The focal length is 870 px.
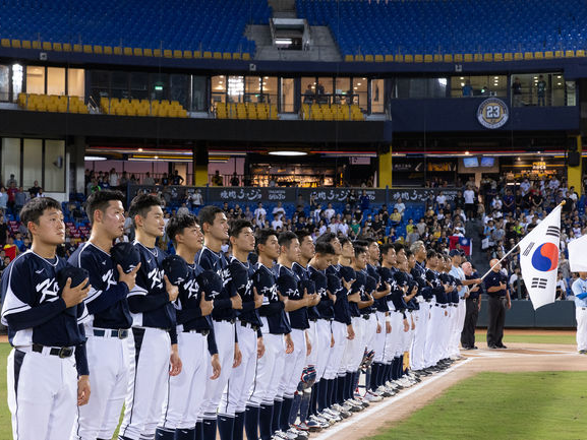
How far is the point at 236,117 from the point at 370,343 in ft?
97.9

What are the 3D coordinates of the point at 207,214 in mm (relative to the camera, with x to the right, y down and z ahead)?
(-889, -52, 8935)

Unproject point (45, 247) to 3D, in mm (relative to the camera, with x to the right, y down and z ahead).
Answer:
(-1797, 199, 6279)

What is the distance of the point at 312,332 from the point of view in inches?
435

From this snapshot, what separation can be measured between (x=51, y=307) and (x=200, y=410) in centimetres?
268

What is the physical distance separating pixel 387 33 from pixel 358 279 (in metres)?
36.8

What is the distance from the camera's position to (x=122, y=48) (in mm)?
41995

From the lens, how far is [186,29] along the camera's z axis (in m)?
45.4

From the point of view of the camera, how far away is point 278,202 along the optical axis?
36.5 m

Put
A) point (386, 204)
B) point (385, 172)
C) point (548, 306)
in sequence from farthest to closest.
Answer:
point (385, 172), point (386, 204), point (548, 306)

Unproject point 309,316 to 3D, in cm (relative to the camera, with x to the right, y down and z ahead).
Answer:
(21, 123, 1111)

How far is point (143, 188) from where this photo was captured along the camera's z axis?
36.8m

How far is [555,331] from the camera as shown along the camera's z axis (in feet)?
97.4

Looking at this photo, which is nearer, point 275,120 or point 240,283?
point 240,283

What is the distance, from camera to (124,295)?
22.3 ft

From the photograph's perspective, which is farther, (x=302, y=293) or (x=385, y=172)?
(x=385, y=172)

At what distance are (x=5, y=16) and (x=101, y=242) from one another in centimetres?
3885

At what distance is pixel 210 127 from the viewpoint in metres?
41.3

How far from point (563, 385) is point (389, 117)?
29123 mm

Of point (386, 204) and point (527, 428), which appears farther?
point (386, 204)

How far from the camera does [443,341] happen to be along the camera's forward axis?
61.3 ft

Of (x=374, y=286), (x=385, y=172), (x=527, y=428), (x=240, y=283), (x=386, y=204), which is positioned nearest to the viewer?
(x=240, y=283)

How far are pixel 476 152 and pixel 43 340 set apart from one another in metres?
43.3
